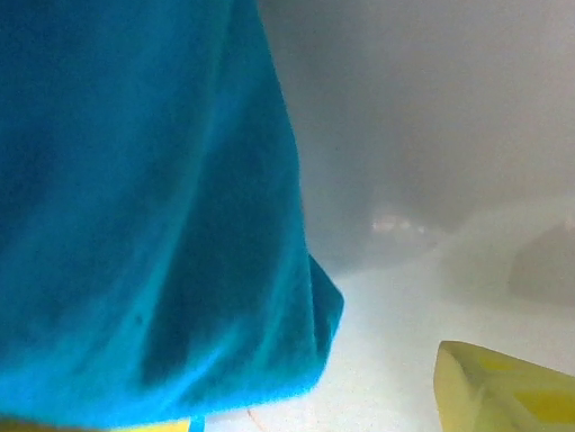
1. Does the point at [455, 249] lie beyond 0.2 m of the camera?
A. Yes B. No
B.
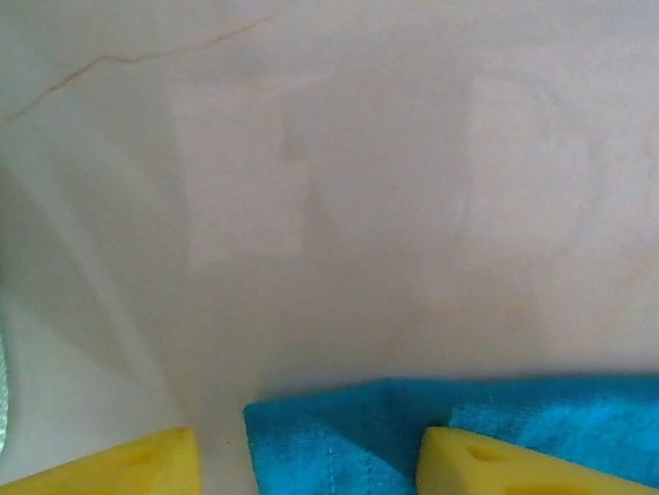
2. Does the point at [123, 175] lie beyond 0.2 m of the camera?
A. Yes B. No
B.
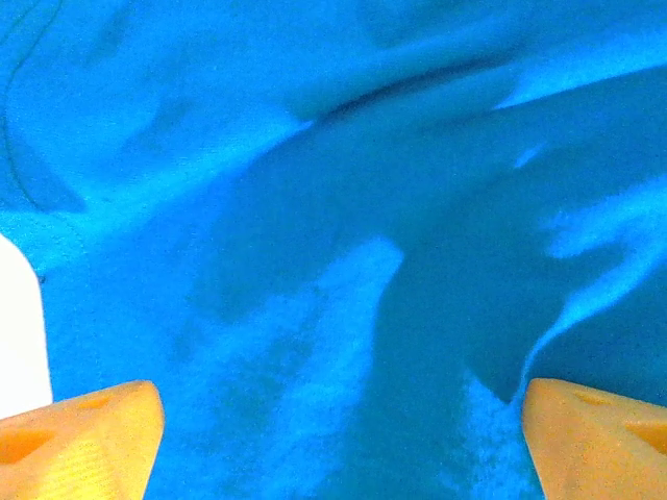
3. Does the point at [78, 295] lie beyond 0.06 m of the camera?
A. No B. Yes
B.
